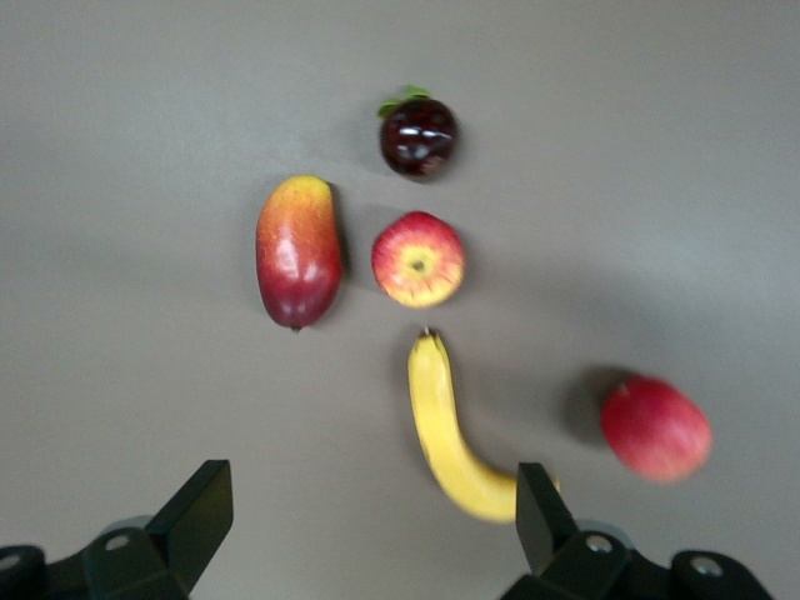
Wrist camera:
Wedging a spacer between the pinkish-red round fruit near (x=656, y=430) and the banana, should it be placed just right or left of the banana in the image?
right

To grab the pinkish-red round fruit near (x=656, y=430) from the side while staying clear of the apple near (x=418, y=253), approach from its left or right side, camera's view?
right

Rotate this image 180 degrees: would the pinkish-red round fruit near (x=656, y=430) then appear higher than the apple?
yes

